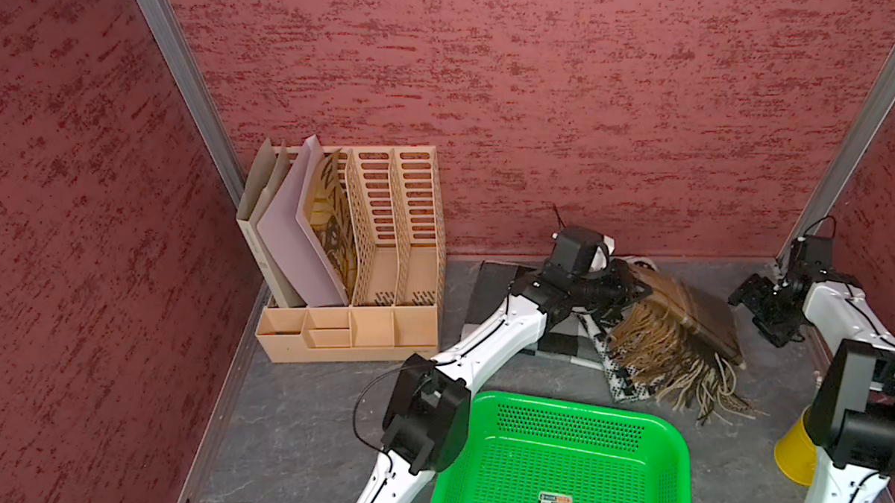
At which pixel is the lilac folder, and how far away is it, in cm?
(286, 241), 92.2 cm
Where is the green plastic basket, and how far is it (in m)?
(594, 495), 0.886 m
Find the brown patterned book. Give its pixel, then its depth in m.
(337, 212), 1.062 m
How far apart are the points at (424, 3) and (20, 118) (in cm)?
54.9
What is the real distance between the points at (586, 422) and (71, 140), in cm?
82.6
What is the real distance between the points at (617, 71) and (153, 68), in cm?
75.5
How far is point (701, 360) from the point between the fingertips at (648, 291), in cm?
15.8
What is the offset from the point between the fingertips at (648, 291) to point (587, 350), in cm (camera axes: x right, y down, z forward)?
-9.0, 11.1, 10.9
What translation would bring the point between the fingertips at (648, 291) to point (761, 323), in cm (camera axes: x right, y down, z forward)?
19.9, 5.5, 0.4
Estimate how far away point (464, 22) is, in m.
0.860
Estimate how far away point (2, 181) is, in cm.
59.8
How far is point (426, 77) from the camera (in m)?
0.935
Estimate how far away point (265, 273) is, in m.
0.945
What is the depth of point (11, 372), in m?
0.612
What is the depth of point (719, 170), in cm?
108.5
